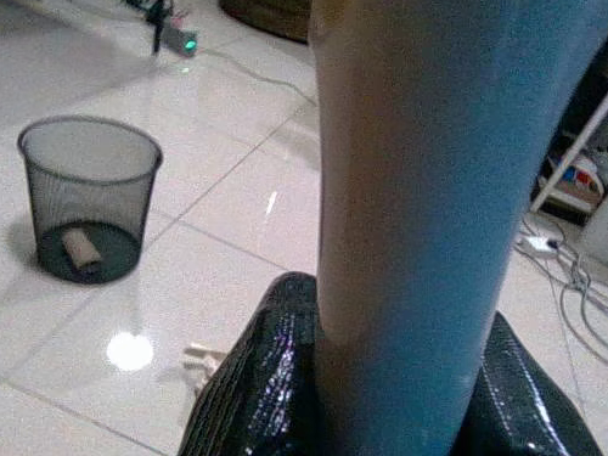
### Between point [16, 314] and point [144, 257], how far is it, in centimetres?
25.8 cm

### I'd like the distance from the camera to point [585, 355]. Use centimetres.
120.2 cm

### Given point [280, 330] and point [20, 344], return the one farther from the camera.
point [20, 344]

### How much further from the lens than point [61, 429] is point [144, 257], in centimetres?
31.7 cm

### Does point [16, 314] fall at a range of less than 140 cm from the camera? Return a boolean.
true

### distance from camera to point [114, 181], in centimetres?
84.2 cm

### Give an estimate of the distance between point [585, 355] and point [61, 429]. Use centimetres.
116.4 cm

